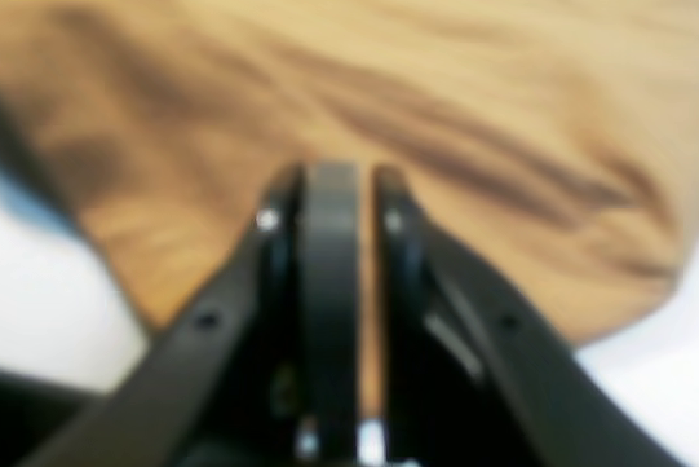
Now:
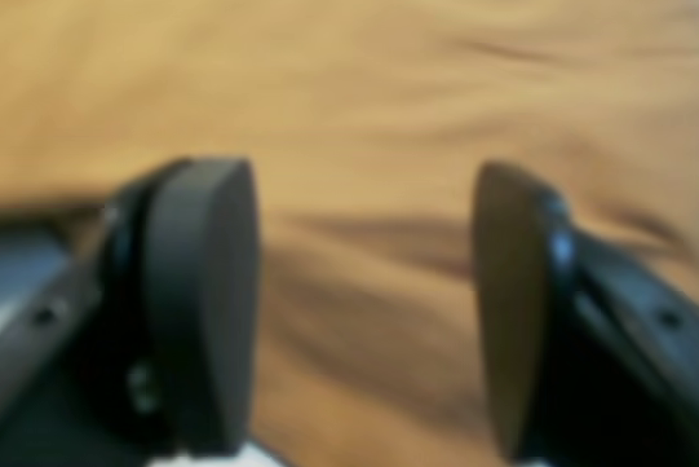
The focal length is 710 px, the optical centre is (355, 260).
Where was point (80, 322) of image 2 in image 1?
on the gripper
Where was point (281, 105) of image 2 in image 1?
out of view
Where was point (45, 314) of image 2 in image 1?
on the gripper
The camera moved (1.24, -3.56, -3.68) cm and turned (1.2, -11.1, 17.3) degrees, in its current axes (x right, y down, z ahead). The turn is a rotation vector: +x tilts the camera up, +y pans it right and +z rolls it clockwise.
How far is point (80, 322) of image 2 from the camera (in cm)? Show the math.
In image 1: it moves with the camera, so can't triangulate
Depth ~ 7.8 cm
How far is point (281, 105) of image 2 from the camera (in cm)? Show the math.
In image 1: out of view, so can't triangulate
Depth ~ 26.5 cm
